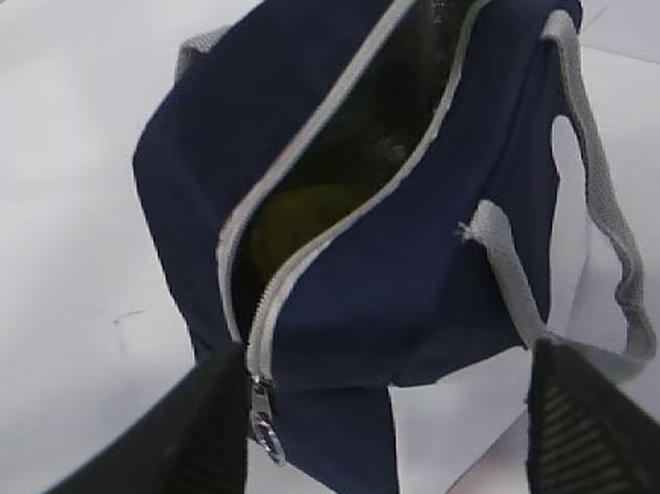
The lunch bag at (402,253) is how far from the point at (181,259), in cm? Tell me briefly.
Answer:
Straight line: 10.1cm.
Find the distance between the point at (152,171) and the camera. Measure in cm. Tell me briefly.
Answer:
About 30.1cm from the camera.
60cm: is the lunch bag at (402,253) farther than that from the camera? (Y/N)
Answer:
N
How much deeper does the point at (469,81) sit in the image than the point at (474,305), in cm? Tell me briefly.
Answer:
About 6.1cm further away.
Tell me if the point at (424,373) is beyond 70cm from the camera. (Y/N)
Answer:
N
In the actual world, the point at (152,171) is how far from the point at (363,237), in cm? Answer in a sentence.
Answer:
The distance is about 9.4cm.
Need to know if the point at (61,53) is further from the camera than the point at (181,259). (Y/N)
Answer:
Y
